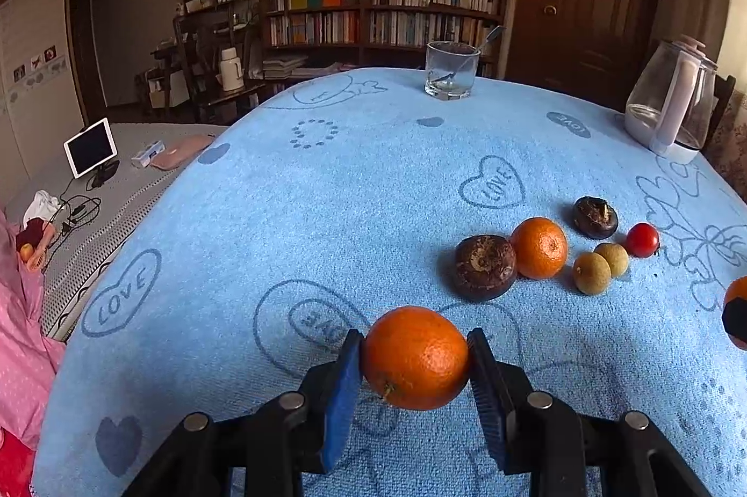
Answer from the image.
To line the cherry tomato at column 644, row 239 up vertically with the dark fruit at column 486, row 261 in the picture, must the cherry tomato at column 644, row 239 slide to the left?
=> Yes.
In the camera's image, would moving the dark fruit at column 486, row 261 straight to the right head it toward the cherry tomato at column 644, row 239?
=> Yes.
